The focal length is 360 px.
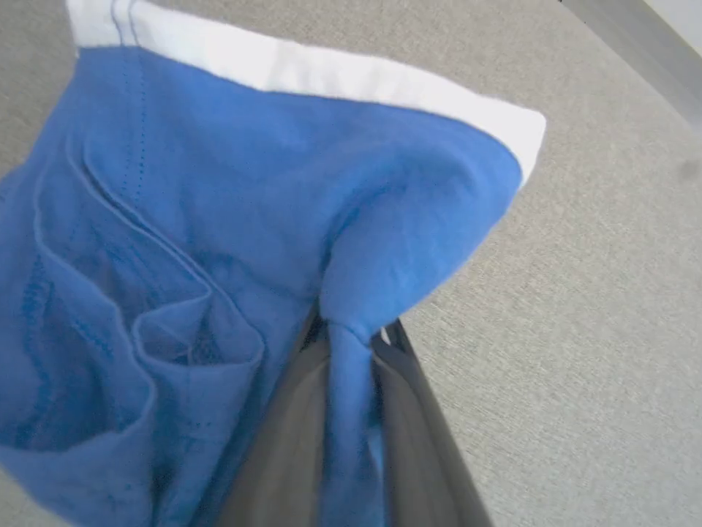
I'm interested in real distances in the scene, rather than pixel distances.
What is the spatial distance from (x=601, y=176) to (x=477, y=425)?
176 millimetres

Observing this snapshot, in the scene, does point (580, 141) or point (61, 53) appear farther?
point (580, 141)

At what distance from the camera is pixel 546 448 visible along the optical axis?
19.9cm

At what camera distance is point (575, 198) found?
0.22 metres

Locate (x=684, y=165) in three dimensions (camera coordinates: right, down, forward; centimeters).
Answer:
(25.2, -7.4, 27.3)

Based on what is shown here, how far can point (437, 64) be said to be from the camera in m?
0.20

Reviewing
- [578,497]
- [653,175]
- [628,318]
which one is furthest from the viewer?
[653,175]

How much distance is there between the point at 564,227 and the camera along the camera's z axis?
217 millimetres

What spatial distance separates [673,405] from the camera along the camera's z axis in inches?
9.28

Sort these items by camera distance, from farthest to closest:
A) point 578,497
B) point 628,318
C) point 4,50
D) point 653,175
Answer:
point 653,175 → point 628,318 → point 578,497 → point 4,50

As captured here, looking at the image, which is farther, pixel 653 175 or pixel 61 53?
pixel 653 175

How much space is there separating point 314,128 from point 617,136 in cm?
22.5

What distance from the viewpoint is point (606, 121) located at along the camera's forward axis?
0.812 feet

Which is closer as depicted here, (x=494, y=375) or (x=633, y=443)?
(x=494, y=375)

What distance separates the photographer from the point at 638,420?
223 mm

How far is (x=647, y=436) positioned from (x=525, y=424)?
99mm

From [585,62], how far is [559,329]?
0.19 metres

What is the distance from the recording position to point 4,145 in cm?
13.7

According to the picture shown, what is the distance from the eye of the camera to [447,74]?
0.21 metres

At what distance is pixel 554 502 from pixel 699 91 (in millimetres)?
1065

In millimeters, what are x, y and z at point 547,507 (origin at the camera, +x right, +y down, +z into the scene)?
(107, 133, 197)

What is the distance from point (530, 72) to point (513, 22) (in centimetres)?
3.6

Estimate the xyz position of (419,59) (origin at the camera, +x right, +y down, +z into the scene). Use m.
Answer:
(0.038, -0.113, 0.201)
